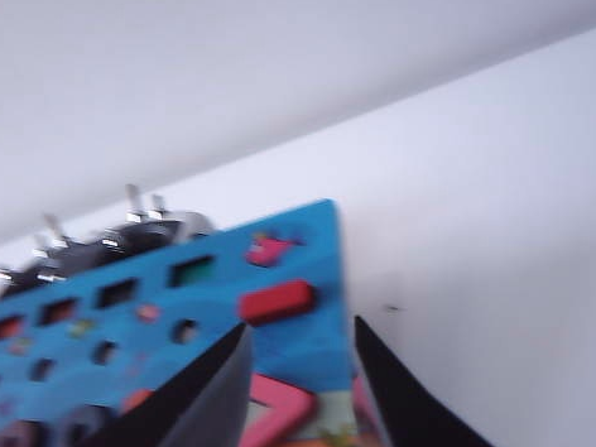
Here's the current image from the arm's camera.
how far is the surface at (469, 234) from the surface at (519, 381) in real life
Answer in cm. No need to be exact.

roughly 11 centimetres

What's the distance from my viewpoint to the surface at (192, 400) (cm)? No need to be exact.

Looks like 10 centimetres.

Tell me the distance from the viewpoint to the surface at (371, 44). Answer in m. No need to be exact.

It's about 0.53 metres away.

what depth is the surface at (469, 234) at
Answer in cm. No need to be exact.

Somewhere near 32 centimetres.

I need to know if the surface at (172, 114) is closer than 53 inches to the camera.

Yes.

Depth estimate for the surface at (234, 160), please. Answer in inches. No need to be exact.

24 inches or so.

